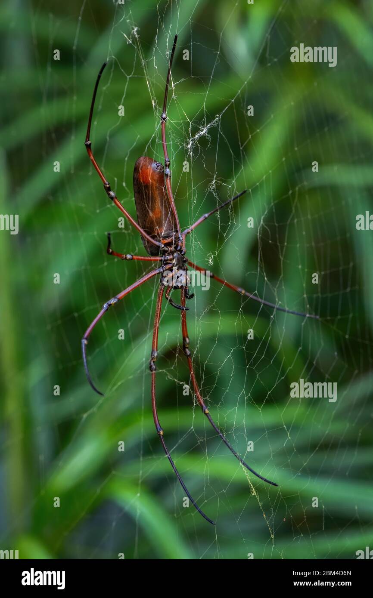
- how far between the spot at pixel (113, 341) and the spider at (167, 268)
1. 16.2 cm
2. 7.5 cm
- 2
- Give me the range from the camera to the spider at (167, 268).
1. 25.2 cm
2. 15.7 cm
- 1
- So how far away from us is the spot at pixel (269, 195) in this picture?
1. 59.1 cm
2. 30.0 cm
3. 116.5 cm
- 2
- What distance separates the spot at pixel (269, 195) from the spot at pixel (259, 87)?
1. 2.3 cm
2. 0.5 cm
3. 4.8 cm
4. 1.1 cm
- 3
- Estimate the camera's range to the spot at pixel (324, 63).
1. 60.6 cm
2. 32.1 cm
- 2
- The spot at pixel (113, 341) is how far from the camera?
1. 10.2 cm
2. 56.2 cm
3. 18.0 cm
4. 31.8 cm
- 4
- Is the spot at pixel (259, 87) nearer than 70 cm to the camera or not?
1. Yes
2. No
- 1
